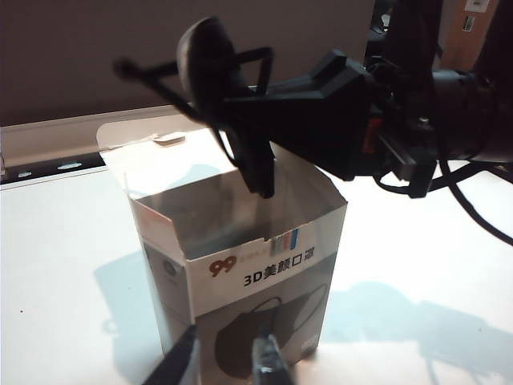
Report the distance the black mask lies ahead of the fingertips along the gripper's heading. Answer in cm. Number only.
10.6
